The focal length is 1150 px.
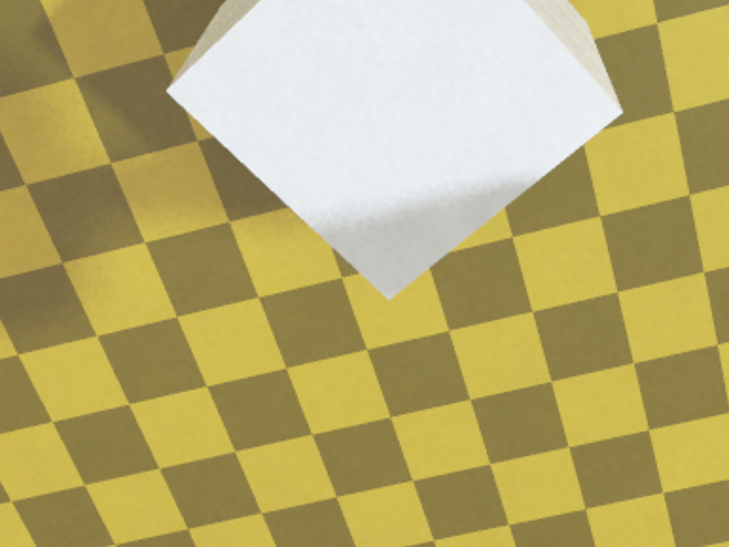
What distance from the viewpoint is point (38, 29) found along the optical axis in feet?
0.689

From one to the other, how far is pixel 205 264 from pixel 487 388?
0.064m

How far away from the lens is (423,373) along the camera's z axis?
24.0 cm

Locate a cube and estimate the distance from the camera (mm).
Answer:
(398,69), 161 mm

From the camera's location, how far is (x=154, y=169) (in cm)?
22.2

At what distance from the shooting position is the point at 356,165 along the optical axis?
0.553 ft

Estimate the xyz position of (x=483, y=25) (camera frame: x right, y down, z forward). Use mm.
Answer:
(16, -34, 157)

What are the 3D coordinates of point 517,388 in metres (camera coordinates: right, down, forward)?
(0.032, 0.024, 0.241)

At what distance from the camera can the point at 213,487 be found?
0.845ft

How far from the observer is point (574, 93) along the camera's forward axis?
0.529 feet

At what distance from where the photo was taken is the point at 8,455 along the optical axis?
10.09 inches

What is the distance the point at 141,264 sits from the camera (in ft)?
0.760
